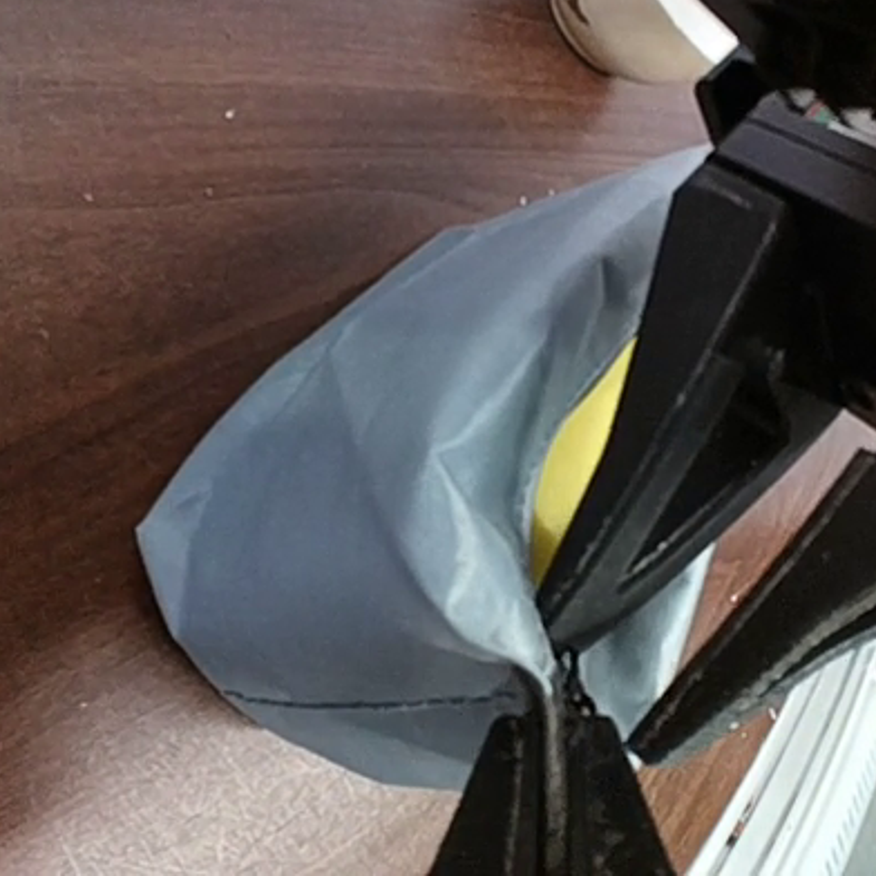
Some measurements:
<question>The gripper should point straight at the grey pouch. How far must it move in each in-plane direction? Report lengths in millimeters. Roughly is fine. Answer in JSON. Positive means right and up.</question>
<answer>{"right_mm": -32, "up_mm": 18}</answer>
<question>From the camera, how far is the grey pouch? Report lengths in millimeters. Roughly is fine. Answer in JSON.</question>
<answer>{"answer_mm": 107}</answer>
